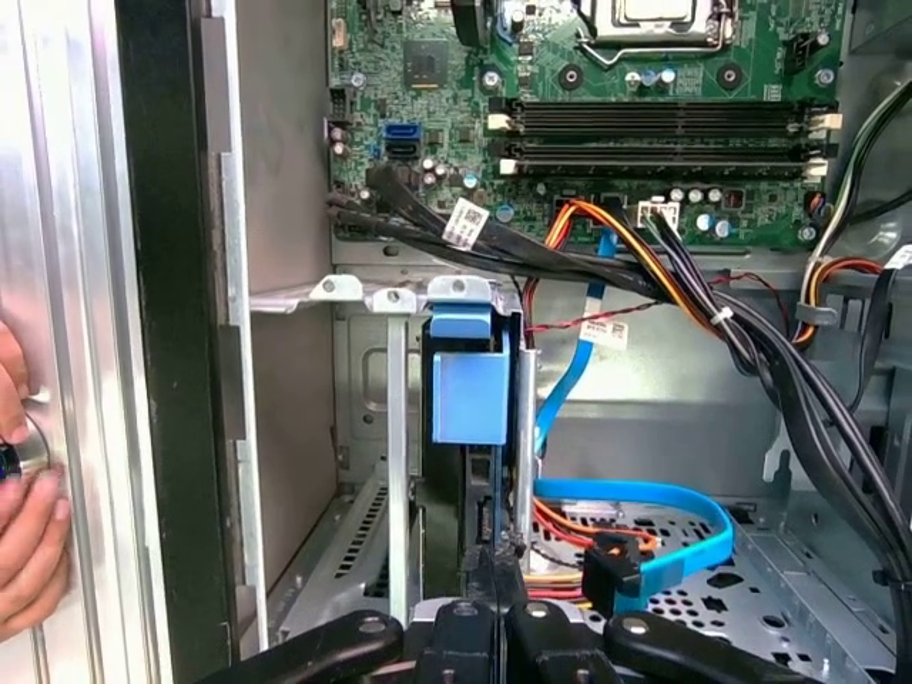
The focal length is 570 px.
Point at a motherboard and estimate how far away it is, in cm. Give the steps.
Position in the image: (691, 110)
Edges: (328, 117), (838, 125)
Size in the image = √((838 − 328)² + (125 − 117)²) = 510 px
Real size ≈ 23.7 cm
Distance = focal length × real size ÷ size in the image = 570 × 23.7 ÷ 510 = 26.5 cm
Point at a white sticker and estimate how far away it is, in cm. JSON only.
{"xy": [466, 220], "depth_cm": 21.8}
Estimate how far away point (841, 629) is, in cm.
22.3
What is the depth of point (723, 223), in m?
0.272
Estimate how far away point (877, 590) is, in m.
0.232
